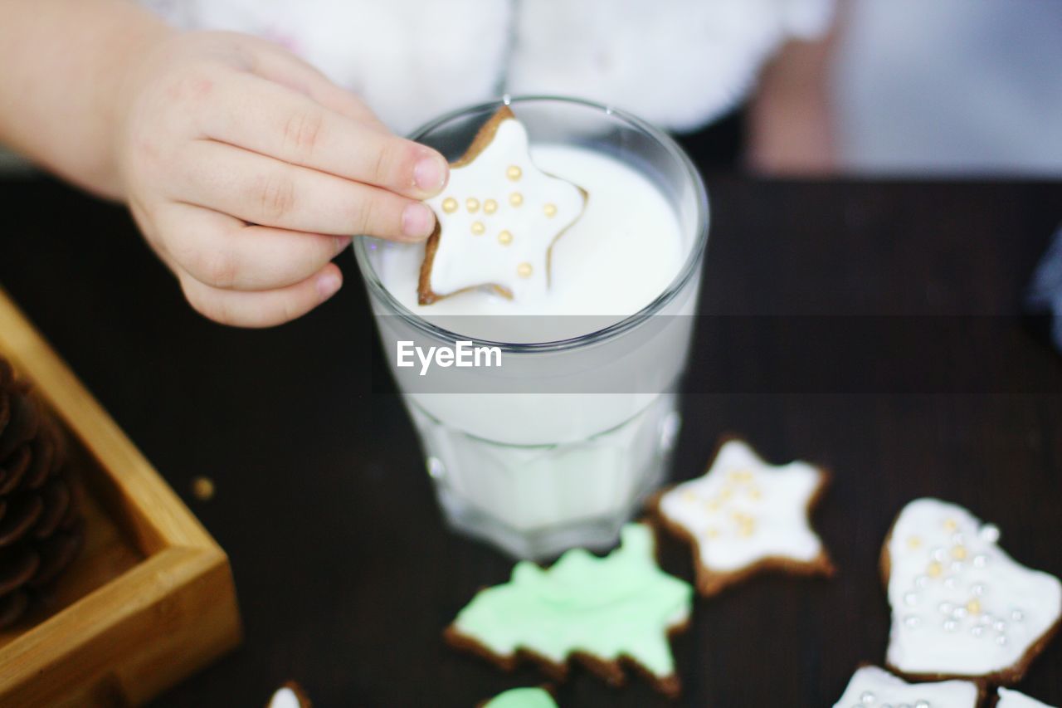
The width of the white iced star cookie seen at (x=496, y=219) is 4.1 cm.
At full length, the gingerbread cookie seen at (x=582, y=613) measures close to 6.2 cm.
